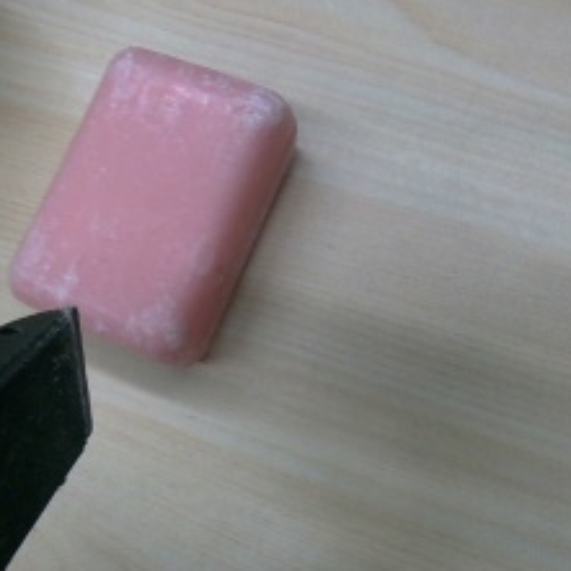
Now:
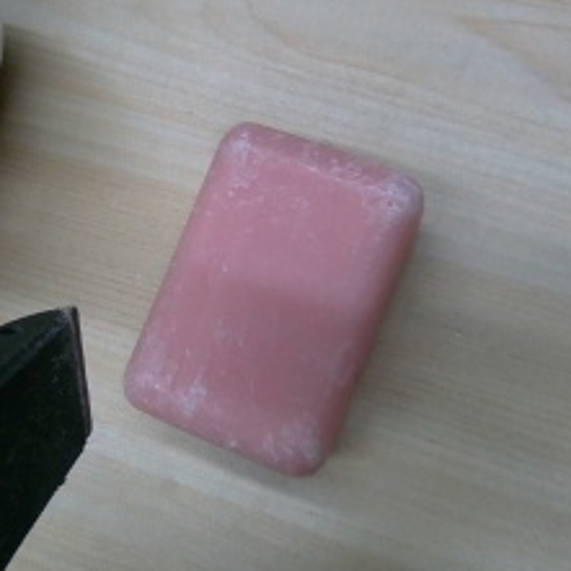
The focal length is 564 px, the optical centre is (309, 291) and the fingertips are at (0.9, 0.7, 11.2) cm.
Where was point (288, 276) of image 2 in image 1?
[158, 175]
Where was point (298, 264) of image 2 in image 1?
[168, 165]
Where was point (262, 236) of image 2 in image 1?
[137, 141]
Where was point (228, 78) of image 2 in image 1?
[138, 26]
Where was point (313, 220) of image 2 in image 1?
[183, 127]
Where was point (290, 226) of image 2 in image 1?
[162, 132]
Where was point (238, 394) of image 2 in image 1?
[107, 280]
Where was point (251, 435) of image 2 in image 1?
[117, 318]
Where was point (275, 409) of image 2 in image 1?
[139, 293]
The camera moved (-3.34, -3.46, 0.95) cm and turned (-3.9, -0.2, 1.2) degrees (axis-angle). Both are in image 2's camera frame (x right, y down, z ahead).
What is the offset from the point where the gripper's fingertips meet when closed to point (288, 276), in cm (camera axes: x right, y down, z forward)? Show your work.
In image 1: (158, 175)
Lens distortion: small
Without the rotation = (158, 175) rotated by (3.9, 0.2, -1.2) degrees = (155, 138)
Disparity in y = 138 - 276 = -138 px
Pixels from centre = 138 - 291 = -153 px
Depth = (focal length * move down - pixels from centre * move ahead) / disparity = (564 * (-3.46) - (-153) * 0.95) / (-138) = (-1951.44 - (-145.35)) / (-138) = -1806.09 / (-138) = 13.1 cm
Right of the camera = (x - centre x) * depth / focal length = (288 - 309) * 13.1 / 564 = -0.5 cm
Down from the camera = (y - centre y) * depth / focal length = (276 - 291) * 13.1 / 564 = -0.3 cm
Offset = (right, down, depth) - fingertips = (-0.5, -0.3, 13.1) - (0.9, 0.7, 11.2) = (-1.4, -1.0, 1.9) cm
Would the fingertips close on that exact spot? no
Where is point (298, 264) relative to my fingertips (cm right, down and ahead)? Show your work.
In image 1: (168, 165)
Lens distortion: small
Without the rotation = (168, 165) rotated by (3.9, 0.2, -1.2) degrees = (165, 127)
Disparity in y = 127 - 264 = -137 px
Pixels from centre = 127 - 291 = -164 px
Depth = (focal length * move down - pixels from centre * move ahead) / disparity = (564 * (-3.46) - (-164) * 0.95) / (-137) = (-1951.44 - (-155.8)) / (-137) = -1795.64 / (-137) = 13.1 cm
Right of the camera = (x - centre x) * depth / focal length = (298 - 309) * 13.1 / 564 = -0.3 cm
Down from the camera = (y - centre y) * depth / focal length = (264 - 291) * 13.1 / 564 = -0.6 cm
Offset = (right, down, depth) - fingertips = (-0.3, -0.6, 13.1) - (0.9, 0.7, 11.2) = (-1.2, -1.3, 1.9) cm
Would the fingertips close on that exact spot? no
